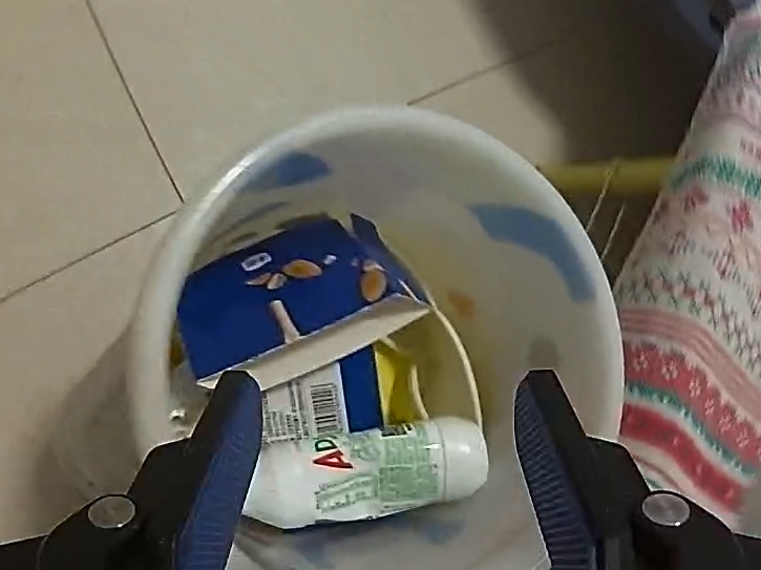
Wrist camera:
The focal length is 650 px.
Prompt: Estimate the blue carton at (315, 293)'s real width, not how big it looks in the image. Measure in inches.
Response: 3.8 inches

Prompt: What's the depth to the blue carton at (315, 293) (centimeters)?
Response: 26.2 centimeters

